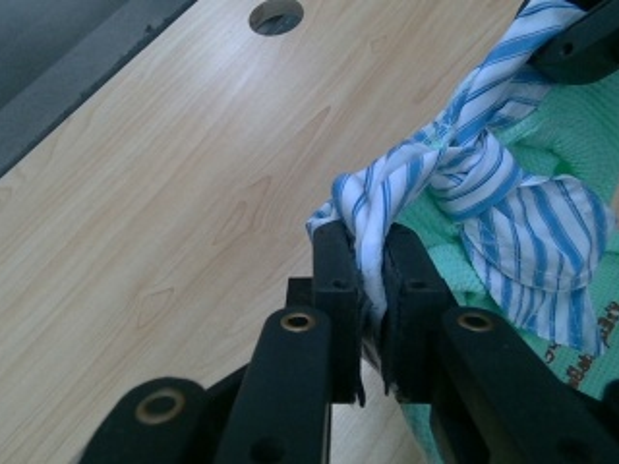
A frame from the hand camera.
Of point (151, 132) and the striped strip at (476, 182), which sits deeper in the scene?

My answer is point (151, 132).

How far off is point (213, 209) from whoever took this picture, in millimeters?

Looks like 288 mm.

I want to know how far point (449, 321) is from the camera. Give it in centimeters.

About 6.8 cm.

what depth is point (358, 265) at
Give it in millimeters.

Maybe 90 mm.

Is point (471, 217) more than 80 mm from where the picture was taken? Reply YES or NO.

YES

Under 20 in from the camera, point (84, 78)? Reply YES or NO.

NO

